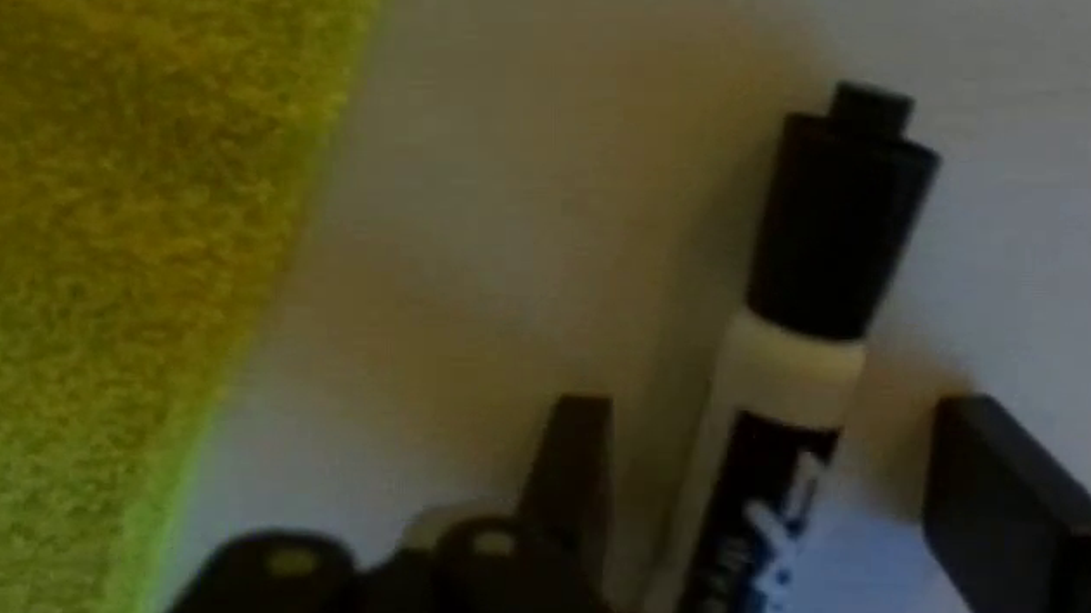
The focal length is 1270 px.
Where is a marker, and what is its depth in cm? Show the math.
Location: (852, 175)
Edges: (717, 361), (847, 407)
Span in the image = √((847 - 717)² + (407 - 361)²) = 138 px
Physical span ≈ 1.7 cm
Distance from the camera = focal length × physical span / span in the image = 1270 × 1.7 / 138 = 15.6 cm
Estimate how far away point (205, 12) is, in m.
0.145
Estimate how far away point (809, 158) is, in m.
0.145
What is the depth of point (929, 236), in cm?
15.9
